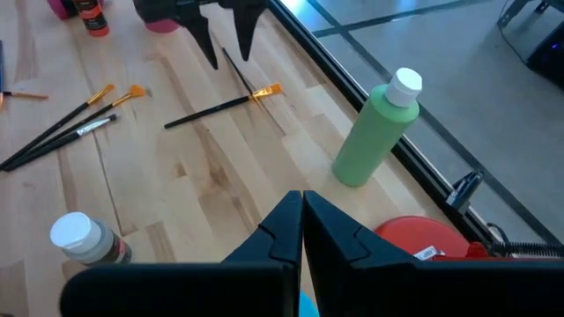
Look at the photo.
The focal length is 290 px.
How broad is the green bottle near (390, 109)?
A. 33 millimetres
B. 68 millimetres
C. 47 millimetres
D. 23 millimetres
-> C.
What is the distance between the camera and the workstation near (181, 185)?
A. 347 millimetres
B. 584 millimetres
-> A.
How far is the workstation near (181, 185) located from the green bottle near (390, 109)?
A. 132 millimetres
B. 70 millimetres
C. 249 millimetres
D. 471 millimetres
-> C.
